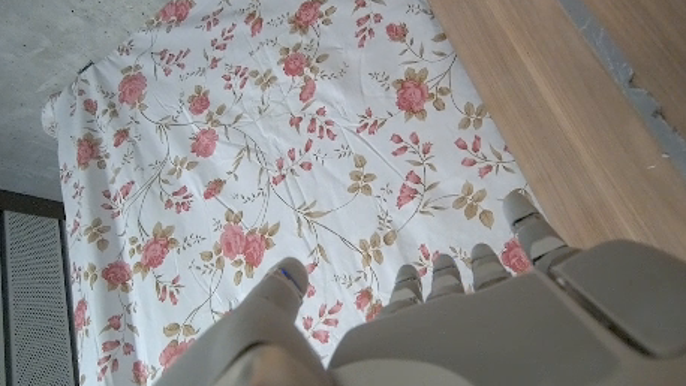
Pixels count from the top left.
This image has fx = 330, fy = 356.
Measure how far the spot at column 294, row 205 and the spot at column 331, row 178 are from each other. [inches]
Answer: Just about 3.1 inches.
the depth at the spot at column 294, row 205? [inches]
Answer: I'd estimate 22.9 inches.
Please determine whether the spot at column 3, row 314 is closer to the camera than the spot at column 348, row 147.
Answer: no
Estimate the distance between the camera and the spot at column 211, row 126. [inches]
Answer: Depth: 27.5 inches.
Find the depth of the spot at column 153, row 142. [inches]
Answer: The spot at column 153, row 142 sits about 29.1 inches away.
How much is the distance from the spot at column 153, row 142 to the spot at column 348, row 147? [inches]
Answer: My estimate is 17.4 inches.
